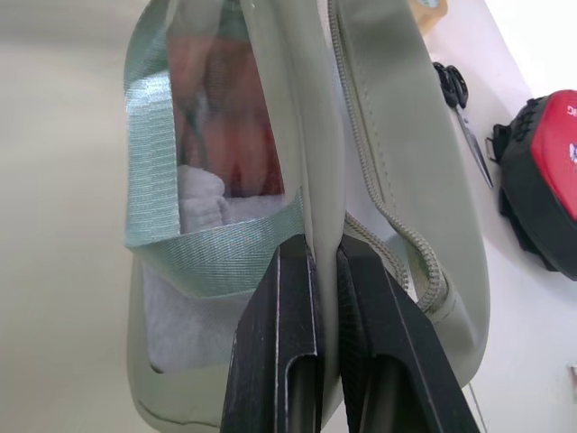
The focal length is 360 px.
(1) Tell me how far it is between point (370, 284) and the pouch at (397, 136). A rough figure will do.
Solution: 70 mm
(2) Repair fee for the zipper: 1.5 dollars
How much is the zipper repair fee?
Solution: 1.5 dollars
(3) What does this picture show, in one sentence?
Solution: A robot-style gripper holds the edge of a pale grey-green zippered bag above a light surface with a few other items on it.
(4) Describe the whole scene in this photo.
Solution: A dark two-fingered gripper is pinching the edge of a pale grey-green bag with a zipper and a light teal fabric strip. Inside the bag, soft grey cloth and something reddish-brown can be seen. On the pale surface to the right are black-handled scissors, a red and black case, and part of a roll of tape.
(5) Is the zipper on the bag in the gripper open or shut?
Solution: Open
